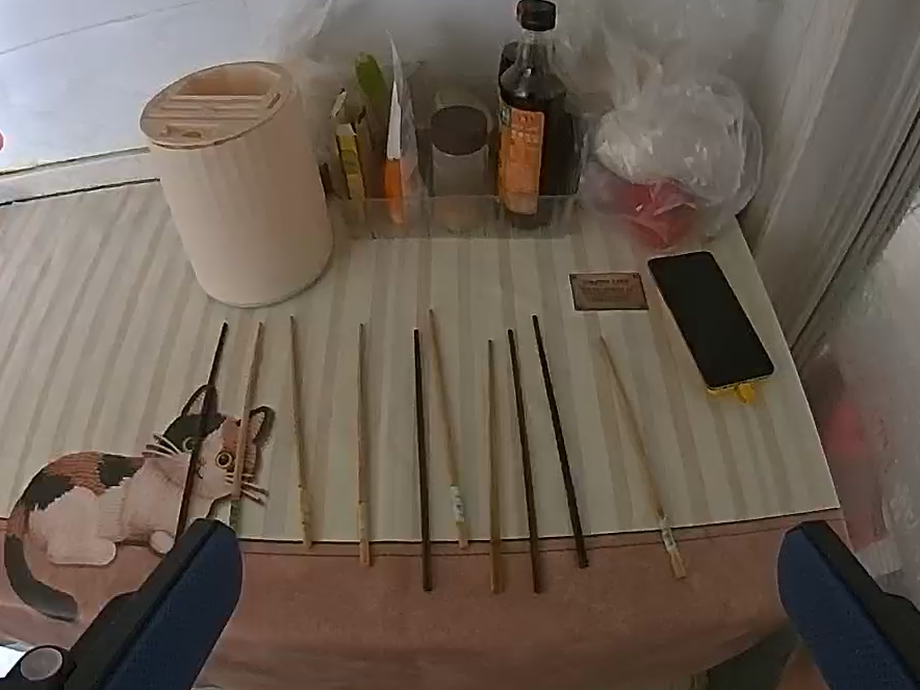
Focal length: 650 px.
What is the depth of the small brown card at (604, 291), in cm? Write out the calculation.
Physical size: about 7.5 cm
Endpoints: (572, 292), (644, 291)
Apparent size = sqrt((644 - 572)^2 + (292 - 291)^2) = 72 px
Depth = focal length * physical size / apparent size = 650 * 7.5 / 72 = 67.7 cm
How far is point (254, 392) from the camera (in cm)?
55.6
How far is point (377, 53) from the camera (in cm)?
65.7
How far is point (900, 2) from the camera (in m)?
0.484
